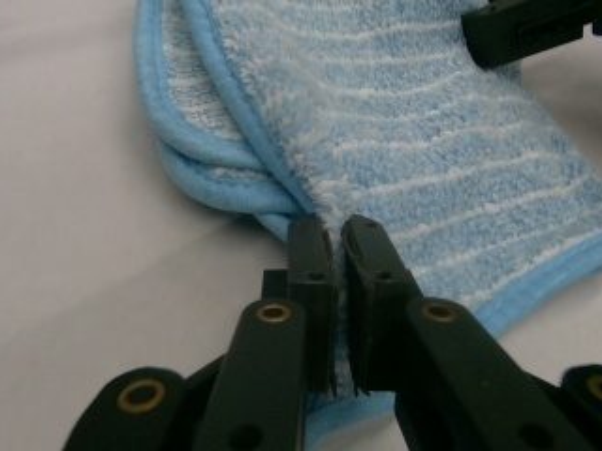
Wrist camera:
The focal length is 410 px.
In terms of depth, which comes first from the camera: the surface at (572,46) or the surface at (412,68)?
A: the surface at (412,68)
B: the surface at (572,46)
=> A
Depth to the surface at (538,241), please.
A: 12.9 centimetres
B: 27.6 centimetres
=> A
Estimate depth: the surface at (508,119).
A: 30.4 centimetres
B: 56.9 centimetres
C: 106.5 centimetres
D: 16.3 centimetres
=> D
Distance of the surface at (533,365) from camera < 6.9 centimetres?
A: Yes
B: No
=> B
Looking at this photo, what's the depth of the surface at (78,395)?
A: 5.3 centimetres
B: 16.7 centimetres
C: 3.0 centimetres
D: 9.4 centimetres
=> D
